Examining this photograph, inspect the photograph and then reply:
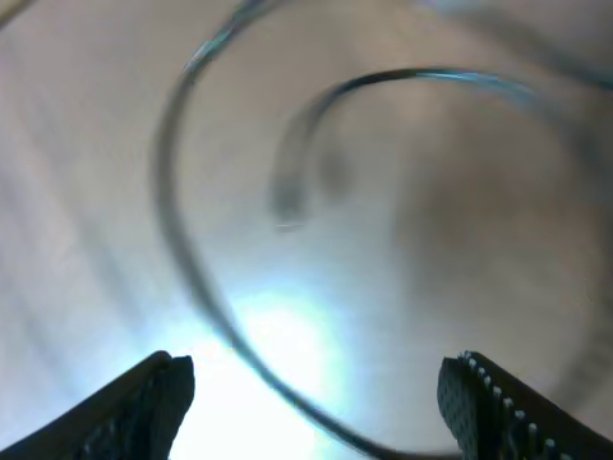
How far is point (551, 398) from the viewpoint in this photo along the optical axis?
19.2 centimetres

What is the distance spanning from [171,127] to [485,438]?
218 millimetres

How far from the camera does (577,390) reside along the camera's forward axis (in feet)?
0.62

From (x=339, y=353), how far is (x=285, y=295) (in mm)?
41

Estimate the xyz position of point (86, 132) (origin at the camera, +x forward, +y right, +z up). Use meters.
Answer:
(0.250, -0.132, 0.059)

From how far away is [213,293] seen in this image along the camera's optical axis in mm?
229

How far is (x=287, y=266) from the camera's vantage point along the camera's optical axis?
0.22m

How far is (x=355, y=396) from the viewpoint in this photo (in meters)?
0.21

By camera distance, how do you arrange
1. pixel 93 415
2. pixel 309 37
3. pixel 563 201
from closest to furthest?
pixel 93 415 < pixel 563 201 < pixel 309 37

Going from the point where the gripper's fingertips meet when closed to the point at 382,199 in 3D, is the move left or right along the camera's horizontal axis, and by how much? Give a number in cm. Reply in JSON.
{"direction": "right", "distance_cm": 3.7}

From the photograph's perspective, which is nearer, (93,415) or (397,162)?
(93,415)

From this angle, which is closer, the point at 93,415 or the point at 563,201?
the point at 93,415

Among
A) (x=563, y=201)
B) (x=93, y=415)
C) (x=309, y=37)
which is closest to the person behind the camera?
(x=93, y=415)

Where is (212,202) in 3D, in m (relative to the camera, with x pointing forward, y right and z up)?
(0.231, -0.052, 0.015)

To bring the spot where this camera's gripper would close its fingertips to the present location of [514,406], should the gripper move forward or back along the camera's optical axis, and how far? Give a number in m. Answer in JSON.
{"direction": "back", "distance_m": 0.025}

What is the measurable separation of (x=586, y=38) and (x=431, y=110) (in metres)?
0.08

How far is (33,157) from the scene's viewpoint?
257 mm

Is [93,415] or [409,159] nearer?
[93,415]

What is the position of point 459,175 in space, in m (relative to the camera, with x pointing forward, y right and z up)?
(0.205, 0.076, 0.027)

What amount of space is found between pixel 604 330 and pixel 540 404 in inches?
6.15

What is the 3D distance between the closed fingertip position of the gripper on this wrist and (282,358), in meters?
0.13

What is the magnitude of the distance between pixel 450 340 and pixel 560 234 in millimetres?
73

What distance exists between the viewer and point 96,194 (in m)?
0.25

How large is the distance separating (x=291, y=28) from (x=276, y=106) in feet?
0.14

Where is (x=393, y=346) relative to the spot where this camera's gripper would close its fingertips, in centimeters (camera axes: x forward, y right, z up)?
(11.2, 4.3, -2.5)

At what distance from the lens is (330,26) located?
0.22 meters

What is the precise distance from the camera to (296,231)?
22.1cm
